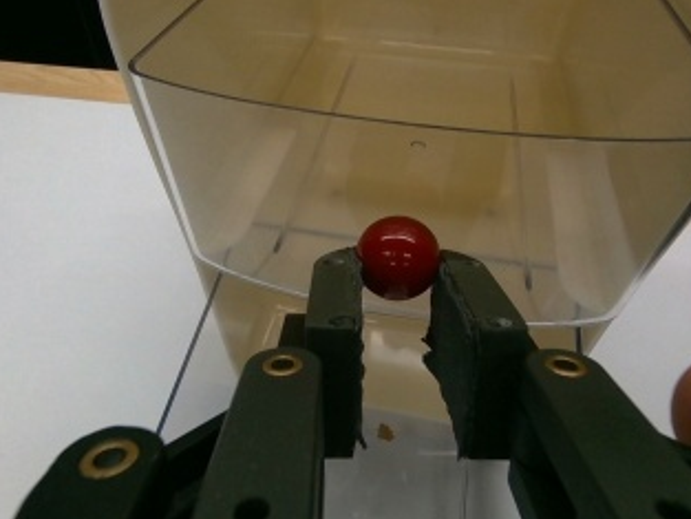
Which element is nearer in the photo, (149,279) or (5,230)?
(149,279)

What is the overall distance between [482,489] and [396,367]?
61 mm

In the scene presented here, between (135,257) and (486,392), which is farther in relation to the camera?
(135,257)

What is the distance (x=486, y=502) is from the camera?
193mm

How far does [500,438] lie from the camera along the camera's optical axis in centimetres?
7.9

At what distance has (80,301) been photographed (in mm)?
269

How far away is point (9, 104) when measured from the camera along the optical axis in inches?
16.36

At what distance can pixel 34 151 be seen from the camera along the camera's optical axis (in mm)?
368

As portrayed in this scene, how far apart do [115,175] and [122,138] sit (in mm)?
48

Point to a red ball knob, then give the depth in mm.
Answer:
(398, 255), 105 mm

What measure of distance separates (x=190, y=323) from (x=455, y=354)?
0.20 meters

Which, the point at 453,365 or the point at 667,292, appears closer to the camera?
the point at 453,365

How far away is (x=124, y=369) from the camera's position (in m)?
0.24

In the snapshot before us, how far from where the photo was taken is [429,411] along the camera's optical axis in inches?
8.52

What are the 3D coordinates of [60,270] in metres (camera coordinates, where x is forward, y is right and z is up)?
(0.285, -0.167, -0.007)

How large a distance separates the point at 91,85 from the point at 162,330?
317 millimetres

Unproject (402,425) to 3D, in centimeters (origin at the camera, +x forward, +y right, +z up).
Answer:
(21.5, 2.6, -7.5)

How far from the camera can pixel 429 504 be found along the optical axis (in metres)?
0.19

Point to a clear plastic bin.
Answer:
[442,162]
